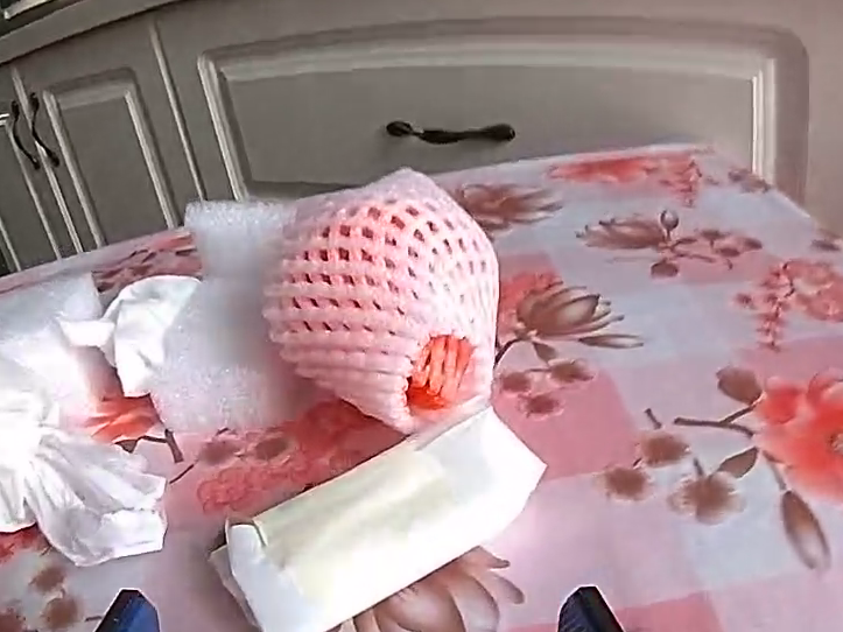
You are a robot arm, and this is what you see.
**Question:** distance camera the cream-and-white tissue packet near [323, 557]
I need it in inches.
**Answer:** Around 7.6 inches.

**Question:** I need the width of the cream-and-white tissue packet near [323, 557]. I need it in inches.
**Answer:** Around 1.5 inches.

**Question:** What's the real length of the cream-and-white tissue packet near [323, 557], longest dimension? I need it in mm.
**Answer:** Around 94 millimetres.

